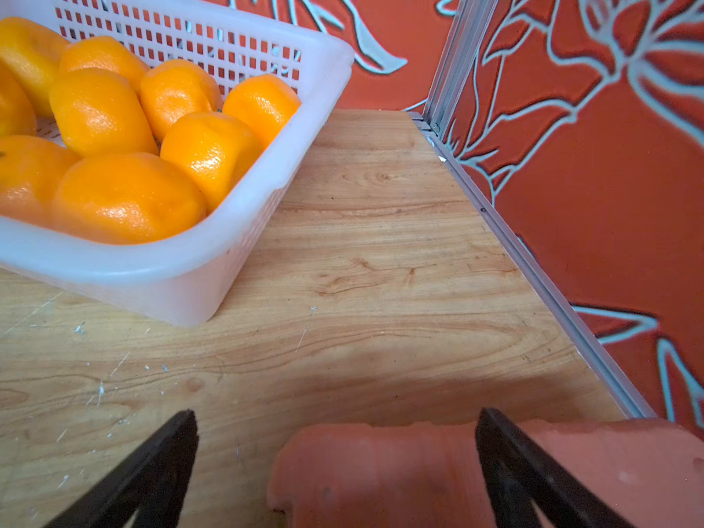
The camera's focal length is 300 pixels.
Q: Does the orange near column 125, row 199 lie left or right of the jaws?
A: left
Q: Checking: how far is the white basket near column 66, row 261 from my camera right now in mm? A rough figure will do. Spell it out.
A: eighty-five millimetres
Q: Does the white basket near column 66, row 261 appear on the left or right relative to the tool tip?
A: left
